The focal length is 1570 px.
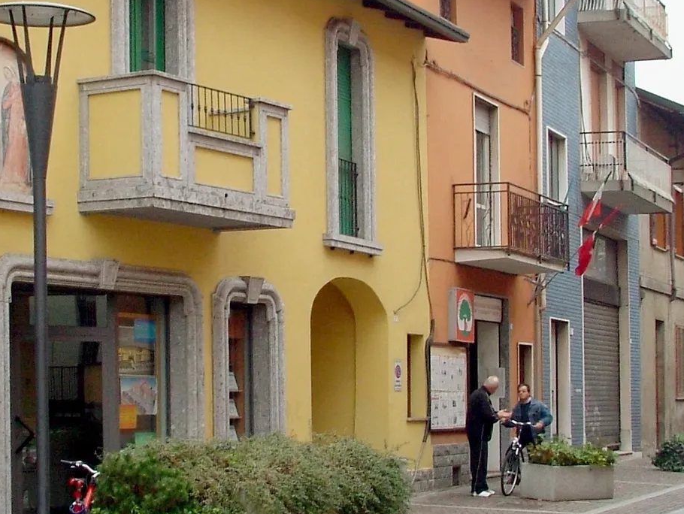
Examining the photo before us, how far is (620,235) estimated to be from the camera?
105ft

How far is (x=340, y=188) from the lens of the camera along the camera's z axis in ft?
67.5

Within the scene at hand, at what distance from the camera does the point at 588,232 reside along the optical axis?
28.8 m

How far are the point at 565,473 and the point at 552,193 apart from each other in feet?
28.1

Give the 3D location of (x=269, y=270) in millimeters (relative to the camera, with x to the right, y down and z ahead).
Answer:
(-854, 154, 18494)

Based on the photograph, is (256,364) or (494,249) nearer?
(256,364)

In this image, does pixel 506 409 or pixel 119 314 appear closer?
pixel 119 314

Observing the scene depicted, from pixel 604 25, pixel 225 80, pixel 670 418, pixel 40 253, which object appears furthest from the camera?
pixel 670 418

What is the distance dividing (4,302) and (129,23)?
364 centimetres

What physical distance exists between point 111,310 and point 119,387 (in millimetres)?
823

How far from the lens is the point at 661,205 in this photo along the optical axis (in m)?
31.5

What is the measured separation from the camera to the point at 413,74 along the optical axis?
73.2 feet

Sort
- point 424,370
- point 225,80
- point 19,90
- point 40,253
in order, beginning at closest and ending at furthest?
point 40,253, point 19,90, point 225,80, point 424,370

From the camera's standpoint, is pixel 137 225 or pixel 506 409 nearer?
pixel 137 225

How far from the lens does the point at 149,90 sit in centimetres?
1511

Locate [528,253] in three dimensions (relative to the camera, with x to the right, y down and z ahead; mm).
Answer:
(2885, -53, 24396)

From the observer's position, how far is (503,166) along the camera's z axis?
25303 millimetres

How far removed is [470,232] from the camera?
77.8 feet

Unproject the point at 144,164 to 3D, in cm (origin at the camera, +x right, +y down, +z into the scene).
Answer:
(-189, -88, 1507)

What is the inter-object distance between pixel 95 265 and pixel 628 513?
7314mm

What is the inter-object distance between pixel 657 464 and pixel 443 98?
331 inches

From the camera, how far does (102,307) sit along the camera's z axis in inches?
637

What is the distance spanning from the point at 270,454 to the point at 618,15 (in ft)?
63.2
